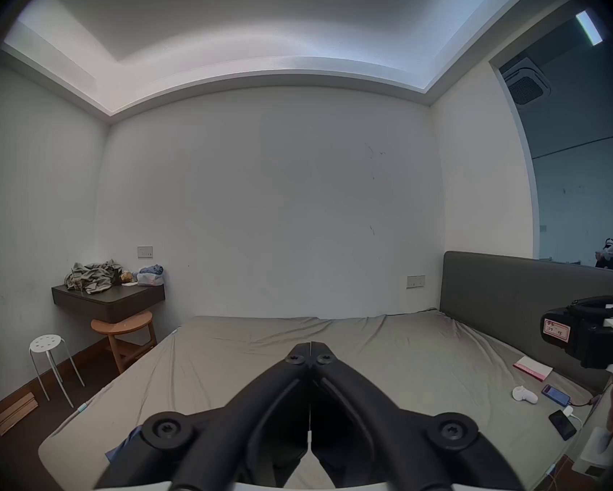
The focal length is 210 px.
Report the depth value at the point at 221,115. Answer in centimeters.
About 138 cm.
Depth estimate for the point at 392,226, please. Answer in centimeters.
About 146 cm.
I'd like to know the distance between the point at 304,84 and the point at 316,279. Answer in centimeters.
About 158 cm.
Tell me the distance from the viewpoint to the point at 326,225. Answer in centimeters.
About 144 cm.
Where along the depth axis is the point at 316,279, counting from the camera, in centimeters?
About 144 cm.
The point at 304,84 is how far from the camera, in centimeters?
About 139 cm.
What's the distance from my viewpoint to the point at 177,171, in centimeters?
About 137 cm.
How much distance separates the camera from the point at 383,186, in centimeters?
About 145 cm.
